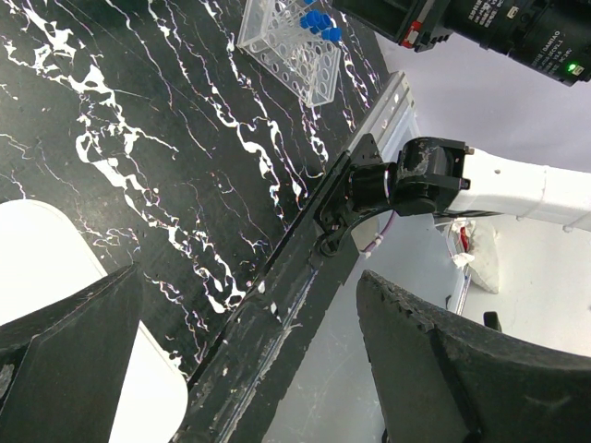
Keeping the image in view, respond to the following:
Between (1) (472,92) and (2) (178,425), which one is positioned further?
(1) (472,92)

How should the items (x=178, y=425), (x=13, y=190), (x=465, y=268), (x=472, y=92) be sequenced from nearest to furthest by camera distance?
(x=13, y=190) → (x=178, y=425) → (x=472, y=92) → (x=465, y=268)

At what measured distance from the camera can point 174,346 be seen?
1.098 feet

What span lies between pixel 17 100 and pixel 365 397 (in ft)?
1.89

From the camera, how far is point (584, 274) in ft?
8.76

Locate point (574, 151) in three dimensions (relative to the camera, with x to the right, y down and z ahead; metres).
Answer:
(0.462, -0.116, 0.712)

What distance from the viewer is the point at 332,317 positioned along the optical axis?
540 mm

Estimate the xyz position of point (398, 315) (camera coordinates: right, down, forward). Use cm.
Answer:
(2.7, 2.5, 10.9)

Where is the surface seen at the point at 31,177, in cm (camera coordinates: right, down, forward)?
(-17.7, -3.0, 24.9)

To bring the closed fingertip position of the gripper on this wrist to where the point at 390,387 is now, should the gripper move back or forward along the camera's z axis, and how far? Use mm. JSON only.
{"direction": "back", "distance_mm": 33}

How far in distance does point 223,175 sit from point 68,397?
1.043ft

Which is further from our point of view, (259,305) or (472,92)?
(472,92)

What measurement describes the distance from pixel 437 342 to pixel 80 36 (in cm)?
31.5

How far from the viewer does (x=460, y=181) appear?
466 millimetres

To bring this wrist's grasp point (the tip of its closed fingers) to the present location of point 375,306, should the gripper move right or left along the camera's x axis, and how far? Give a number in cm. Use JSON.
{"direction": "right", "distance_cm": 4.3}

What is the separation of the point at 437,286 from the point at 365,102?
43.7 cm

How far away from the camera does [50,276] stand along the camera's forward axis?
0.819 ft

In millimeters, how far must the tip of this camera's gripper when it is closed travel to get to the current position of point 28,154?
199

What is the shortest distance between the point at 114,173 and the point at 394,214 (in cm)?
46.7

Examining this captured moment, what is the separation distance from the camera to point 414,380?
99mm

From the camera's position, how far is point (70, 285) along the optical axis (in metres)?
0.26

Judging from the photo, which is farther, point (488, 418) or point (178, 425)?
point (178, 425)

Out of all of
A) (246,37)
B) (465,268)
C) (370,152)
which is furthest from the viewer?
(465,268)

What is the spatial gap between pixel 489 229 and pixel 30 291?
125.09 inches

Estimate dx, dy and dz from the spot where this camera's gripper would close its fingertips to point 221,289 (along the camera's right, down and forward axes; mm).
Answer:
(-54, 47, 233)

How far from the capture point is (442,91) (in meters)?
0.73

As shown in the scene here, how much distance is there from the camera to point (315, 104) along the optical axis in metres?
0.52
